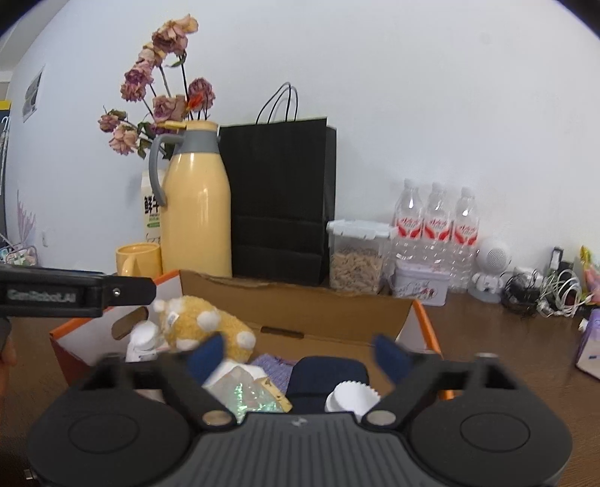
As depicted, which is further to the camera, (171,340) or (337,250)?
(337,250)

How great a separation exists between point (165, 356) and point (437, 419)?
0.085 metres

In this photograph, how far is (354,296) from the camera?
0.329 meters

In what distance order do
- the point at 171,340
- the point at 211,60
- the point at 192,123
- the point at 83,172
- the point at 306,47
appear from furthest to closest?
the point at 83,172 > the point at 211,60 > the point at 306,47 > the point at 192,123 > the point at 171,340

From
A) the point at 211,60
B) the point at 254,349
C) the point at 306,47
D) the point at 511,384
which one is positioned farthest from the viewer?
the point at 211,60

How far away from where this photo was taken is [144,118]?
2.301 ft

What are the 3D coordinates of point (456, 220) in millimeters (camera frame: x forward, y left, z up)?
(510, -325, 103)

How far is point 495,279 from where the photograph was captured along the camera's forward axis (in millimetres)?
503

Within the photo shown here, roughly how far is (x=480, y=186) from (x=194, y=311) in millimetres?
606

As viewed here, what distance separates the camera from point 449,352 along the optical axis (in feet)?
1.071

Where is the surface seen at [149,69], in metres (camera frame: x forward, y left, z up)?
(0.398, 0.311, 0.413)

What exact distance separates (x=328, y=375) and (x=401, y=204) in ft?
1.410

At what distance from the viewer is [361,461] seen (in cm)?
4.3

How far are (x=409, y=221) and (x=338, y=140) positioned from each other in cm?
24.0

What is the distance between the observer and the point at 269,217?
556 millimetres

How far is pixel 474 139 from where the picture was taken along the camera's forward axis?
480 millimetres

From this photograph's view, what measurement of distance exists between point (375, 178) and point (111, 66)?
110.3cm

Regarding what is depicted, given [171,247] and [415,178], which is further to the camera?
[415,178]

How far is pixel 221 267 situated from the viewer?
507 millimetres

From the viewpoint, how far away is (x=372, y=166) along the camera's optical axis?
1.872 feet

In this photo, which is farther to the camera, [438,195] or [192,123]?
[438,195]

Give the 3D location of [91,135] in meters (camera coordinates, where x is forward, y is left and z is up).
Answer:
(0.795, 0.852, 0.552)

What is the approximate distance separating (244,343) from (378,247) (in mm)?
310
